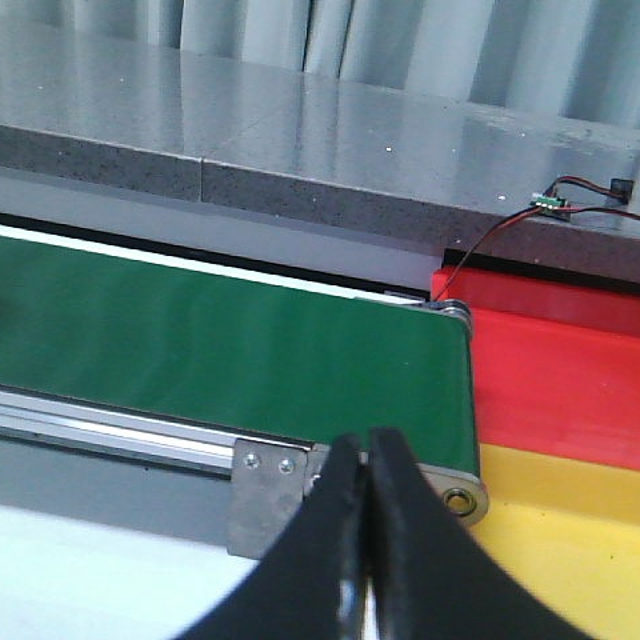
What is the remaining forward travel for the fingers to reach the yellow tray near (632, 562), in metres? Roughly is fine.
0.18 metres.
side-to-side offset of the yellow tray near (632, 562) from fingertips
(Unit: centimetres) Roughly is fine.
14 centimetres right.
